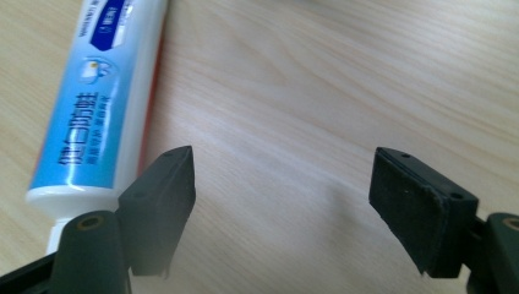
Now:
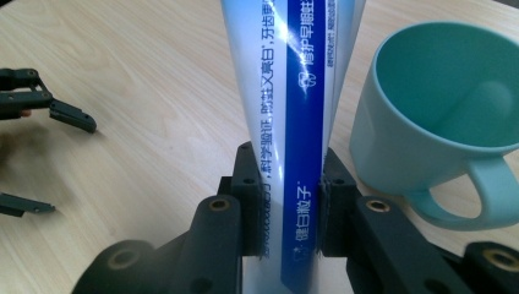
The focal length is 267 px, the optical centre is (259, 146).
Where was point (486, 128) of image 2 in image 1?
out of view
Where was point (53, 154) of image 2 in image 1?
out of view
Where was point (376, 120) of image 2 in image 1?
out of view
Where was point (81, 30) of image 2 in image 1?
out of view
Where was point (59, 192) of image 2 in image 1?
out of view
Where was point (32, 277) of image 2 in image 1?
out of view
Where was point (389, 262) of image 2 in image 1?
on the gripper
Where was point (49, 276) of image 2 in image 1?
out of view
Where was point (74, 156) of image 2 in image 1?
out of view
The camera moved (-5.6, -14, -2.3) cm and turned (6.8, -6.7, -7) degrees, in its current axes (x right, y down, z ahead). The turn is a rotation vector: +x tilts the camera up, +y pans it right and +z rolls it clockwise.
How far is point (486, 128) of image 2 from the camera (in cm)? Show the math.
Match in image 1: out of view, so can't triangulate
Depth by eye ≈ 16.5 cm
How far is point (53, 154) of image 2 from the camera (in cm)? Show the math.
Match in image 1: out of view, so can't triangulate
Depth by eye ≈ 26.2 cm
